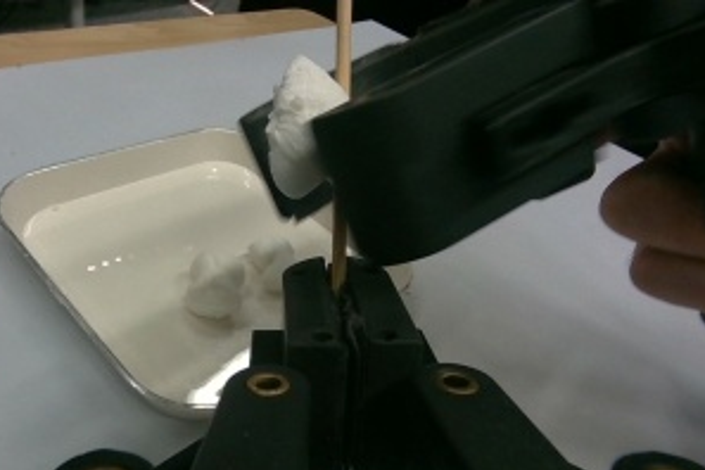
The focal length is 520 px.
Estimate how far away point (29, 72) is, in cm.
33.8
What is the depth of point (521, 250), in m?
0.311
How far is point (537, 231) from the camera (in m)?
0.331
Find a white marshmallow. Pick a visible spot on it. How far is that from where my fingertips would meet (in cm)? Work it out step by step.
Where the fingertips would meet: at (326, 319), depth ≈ 11.4 cm
White marshmallow: at (214, 290), depth ≈ 21.5 cm
Ahead = object depth − fingertip depth = 21.5 − 11.4 = 10.1 cm
Right of the fingertips ≈ -3.8 cm
Down from the fingertips ≈ -0.5 cm
Total distance = √(ahead² + right² + down²) = √(10.1² + (-3.8)² + (-0.5)²) = 10.8 cm
